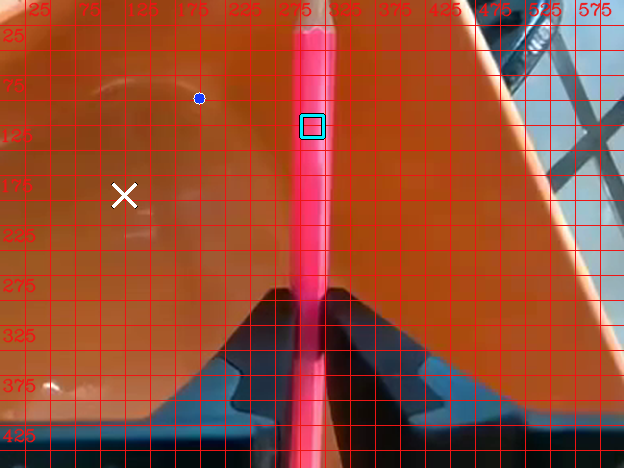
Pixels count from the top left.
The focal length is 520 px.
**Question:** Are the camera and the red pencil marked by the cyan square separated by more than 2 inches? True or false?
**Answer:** true

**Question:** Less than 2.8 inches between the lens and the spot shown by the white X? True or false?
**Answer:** false

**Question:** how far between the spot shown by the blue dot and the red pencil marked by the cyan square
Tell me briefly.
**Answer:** Around 2.7 inches.

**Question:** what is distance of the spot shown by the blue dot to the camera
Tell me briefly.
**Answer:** About 5.9 inches from the camera.

